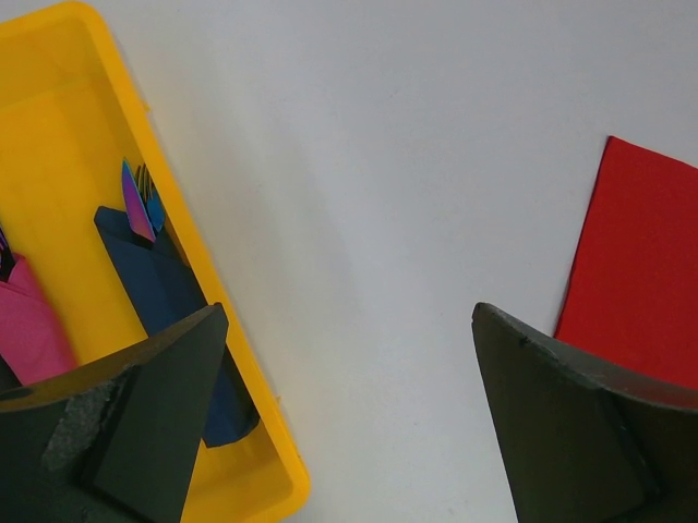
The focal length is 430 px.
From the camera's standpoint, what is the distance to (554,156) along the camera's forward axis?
14.69 inches

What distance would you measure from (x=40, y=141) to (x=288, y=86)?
0.199m

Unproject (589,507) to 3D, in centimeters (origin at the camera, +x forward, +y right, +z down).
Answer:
(7.9, 4.4, 4.5)

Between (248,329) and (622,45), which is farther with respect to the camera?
(622,45)

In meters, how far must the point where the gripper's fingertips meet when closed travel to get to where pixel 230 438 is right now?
0.207

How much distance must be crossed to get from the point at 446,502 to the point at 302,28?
413mm

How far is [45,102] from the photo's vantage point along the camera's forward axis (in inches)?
13.08

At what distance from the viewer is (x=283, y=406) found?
34.0 cm

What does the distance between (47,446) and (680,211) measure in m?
0.472

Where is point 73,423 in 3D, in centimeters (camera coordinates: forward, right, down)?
(6.9, -4.5, 2.6)

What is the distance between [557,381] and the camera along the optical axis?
3.49 inches

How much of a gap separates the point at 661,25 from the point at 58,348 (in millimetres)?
576

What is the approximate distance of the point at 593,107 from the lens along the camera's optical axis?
0.379m

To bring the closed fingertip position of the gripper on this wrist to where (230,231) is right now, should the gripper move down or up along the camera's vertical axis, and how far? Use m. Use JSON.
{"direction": "up", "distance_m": 0.045}

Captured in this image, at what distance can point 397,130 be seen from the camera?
361mm

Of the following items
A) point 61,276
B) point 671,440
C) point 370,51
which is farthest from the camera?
point 370,51

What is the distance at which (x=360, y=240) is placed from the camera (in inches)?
13.92

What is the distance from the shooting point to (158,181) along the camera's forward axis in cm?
28.0

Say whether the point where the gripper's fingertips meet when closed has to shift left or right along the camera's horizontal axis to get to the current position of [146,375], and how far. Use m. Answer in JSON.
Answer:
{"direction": "left", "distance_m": 0.043}

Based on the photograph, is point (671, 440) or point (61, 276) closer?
point (671, 440)

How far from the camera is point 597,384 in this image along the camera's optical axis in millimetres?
79

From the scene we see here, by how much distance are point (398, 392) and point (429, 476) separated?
0.074 metres

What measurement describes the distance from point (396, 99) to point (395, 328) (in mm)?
194

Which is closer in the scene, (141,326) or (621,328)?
(141,326)

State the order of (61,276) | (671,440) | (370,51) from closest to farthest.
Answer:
1. (671,440)
2. (61,276)
3. (370,51)

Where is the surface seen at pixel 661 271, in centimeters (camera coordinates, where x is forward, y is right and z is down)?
(37.6, 27.5, 0.6)

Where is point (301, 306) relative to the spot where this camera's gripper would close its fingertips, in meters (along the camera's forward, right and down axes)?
(0.197, -0.040, 0.016)
